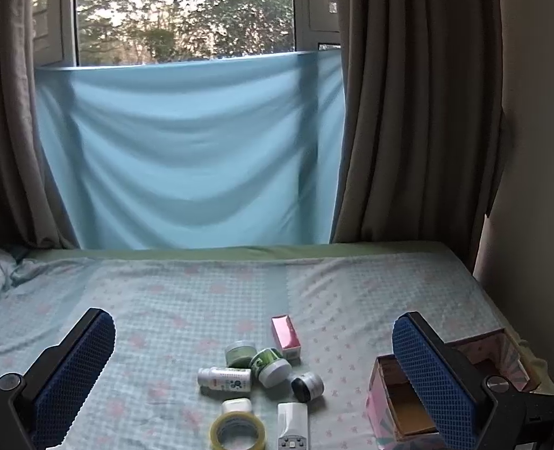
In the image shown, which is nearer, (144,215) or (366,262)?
(366,262)

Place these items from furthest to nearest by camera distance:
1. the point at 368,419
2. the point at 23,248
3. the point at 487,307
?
the point at 23,248
the point at 487,307
the point at 368,419

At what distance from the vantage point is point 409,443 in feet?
1.41

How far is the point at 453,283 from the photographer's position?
2.861 feet

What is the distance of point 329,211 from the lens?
1263mm

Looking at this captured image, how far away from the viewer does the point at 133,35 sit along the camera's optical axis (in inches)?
38.58

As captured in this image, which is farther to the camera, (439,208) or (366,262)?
(439,208)

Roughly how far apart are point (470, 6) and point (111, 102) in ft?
4.23

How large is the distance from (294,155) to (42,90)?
102.8 cm

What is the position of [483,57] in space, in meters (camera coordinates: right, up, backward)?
(0.672, 0.529, -0.813)

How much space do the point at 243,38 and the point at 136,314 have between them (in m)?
0.95

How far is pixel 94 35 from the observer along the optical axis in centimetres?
96.0

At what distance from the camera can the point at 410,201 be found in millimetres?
1083

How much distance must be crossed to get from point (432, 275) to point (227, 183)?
78.1 cm

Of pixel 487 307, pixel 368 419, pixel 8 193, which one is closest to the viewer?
pixel 368 419

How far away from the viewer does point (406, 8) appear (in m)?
0.78

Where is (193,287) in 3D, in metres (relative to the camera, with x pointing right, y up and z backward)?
(-0.233, -0.175, -0.899)

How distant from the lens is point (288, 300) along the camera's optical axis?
86.0cm

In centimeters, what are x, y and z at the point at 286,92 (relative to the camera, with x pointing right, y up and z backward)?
(3.9, 45.7, -108.8)

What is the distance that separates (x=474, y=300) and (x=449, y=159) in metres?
0.49

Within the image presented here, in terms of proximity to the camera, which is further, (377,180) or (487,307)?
(377,180)

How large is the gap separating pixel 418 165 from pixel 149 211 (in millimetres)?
1011

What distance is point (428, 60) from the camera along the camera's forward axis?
2.815ft
